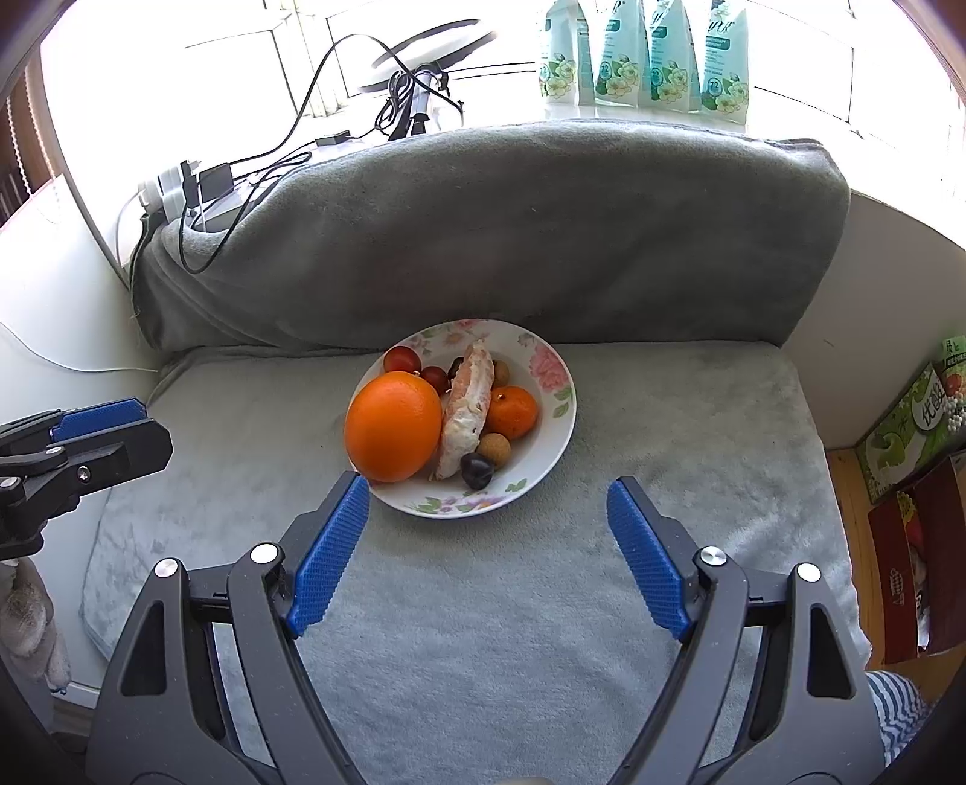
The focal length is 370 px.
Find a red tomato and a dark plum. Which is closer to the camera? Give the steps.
Red tomato: at (403, 360), depth ≈ 29.7 cm
Dark plum: at (477, 471), depth ≈ 23.6 cm
Depths: 23.6 < 29.7
Answer: dark plum
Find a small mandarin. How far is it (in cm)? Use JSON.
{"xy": [514, 412], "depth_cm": 25.7}
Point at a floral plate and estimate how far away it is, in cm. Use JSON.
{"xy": [543, 357], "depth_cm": 29.4}
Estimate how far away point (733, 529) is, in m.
0.20
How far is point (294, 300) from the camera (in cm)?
31.4
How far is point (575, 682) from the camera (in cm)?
16.2
